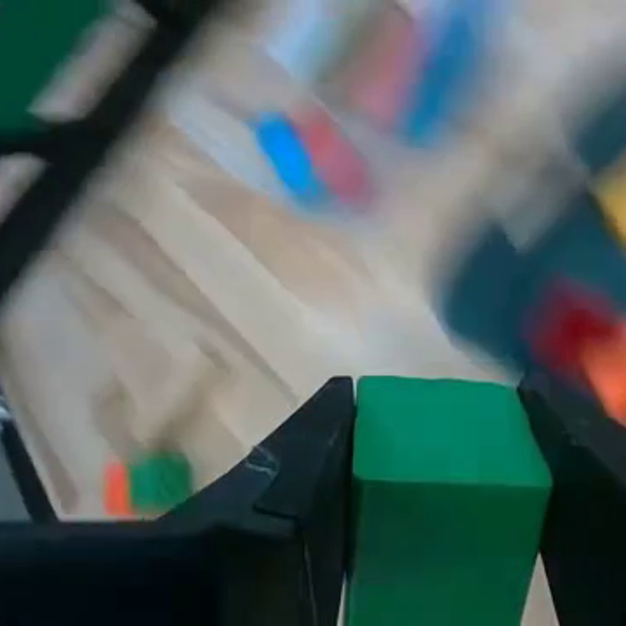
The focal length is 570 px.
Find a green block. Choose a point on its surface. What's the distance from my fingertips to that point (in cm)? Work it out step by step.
Where the fingertips would meet: at (445, 405), depth ≈ 10.9 cm
Green block: at (447, 505), depth ≈ 8.0 cm
Ahead = object depth - fingertip depth = 8.0 - 10.9 = -2.9 cm
Right of the fingertips ≈ -0.2 cm
Down from the fingertips ≈ 0.9 cm
Total distance = √(ahead² + right² + down²) = √((-2.9)² + (-0.2)² + 0.9²) = 3.0 cm
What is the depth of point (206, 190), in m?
0.441
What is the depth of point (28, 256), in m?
0.521
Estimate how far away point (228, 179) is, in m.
0.433
